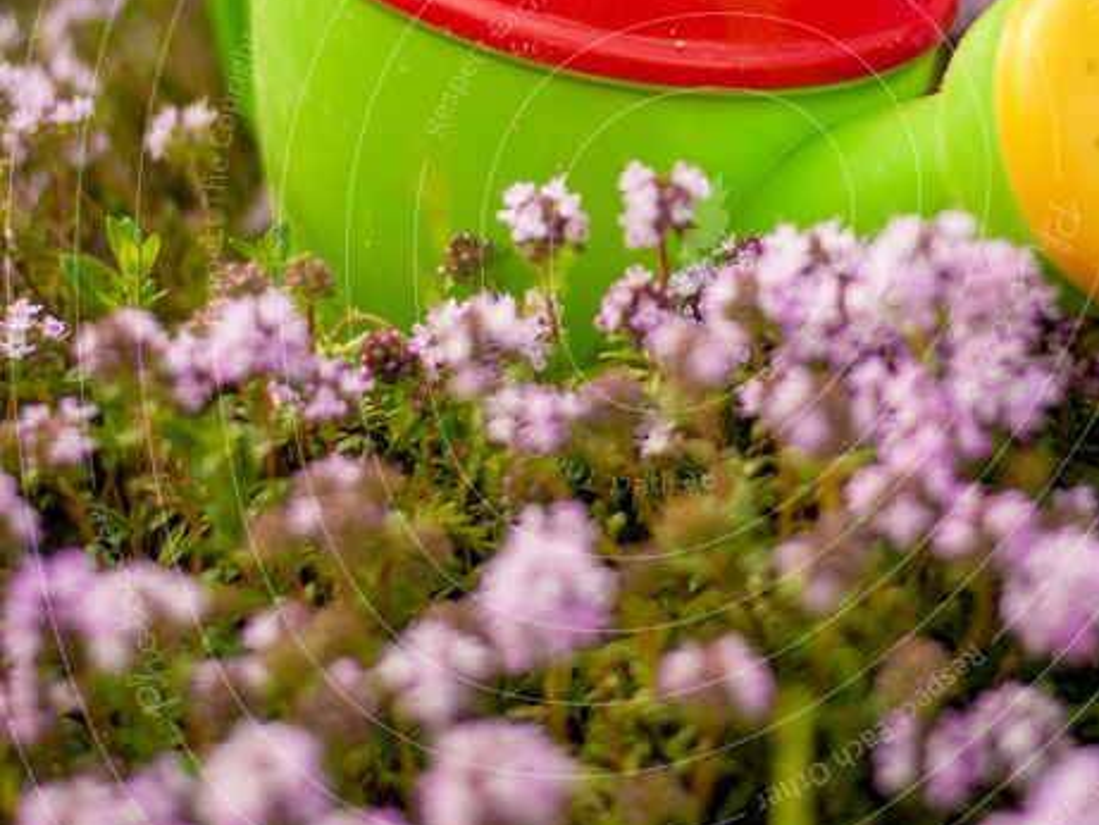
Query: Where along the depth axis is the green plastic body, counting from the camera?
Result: around 55 cm
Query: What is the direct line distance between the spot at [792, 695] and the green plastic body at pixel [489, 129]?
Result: around 11 cm
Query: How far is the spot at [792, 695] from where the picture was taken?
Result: around 52 cm
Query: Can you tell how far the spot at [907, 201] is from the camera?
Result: around 55 cm
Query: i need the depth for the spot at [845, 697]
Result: around 53 cm
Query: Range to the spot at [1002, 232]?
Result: around 55 cm
